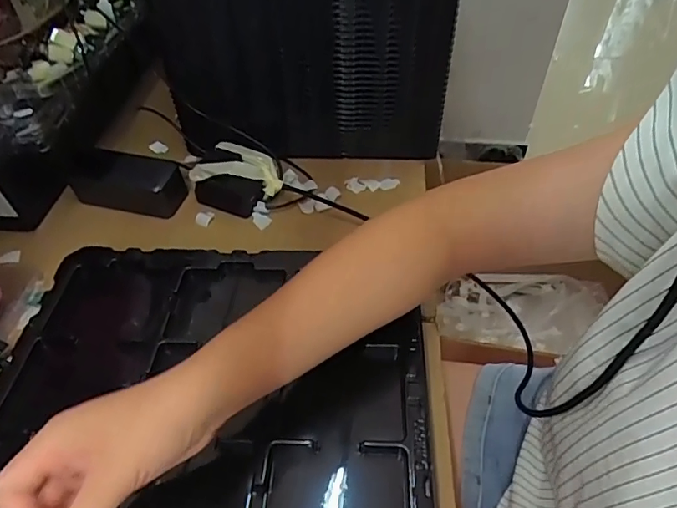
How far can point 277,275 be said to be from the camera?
474mm

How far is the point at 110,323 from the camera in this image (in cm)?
43.9

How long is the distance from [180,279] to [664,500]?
0.391m

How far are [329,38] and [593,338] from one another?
16.57 inches

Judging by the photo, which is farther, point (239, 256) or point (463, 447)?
point (463, 447)

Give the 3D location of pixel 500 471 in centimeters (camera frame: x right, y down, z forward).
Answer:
(16.6, 22.4, 52.0)

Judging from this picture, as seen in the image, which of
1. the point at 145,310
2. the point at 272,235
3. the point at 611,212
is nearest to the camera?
the point at 611,212

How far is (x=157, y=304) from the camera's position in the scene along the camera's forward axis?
1.486 ft

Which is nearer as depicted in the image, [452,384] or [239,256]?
[239,256]

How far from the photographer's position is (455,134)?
4.816 ft

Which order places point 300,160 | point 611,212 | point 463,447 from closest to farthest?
point 611,212, point 463,447, point 300,160

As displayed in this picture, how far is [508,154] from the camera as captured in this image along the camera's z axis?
1629mm

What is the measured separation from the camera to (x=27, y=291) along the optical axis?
52.7cm

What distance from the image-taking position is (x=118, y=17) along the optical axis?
652mm

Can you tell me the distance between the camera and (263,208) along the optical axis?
23.61 inches

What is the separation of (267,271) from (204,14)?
1.078 ft

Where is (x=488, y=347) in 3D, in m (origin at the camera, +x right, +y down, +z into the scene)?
(0.232, 0.144, 0.781)

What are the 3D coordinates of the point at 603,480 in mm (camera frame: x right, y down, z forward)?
(158, 135, 301)

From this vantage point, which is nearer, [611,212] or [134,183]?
[611,212]

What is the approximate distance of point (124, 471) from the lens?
0.274 meters

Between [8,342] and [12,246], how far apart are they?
136mm

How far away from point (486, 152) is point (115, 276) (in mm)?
1355

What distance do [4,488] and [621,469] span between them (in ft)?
1.099
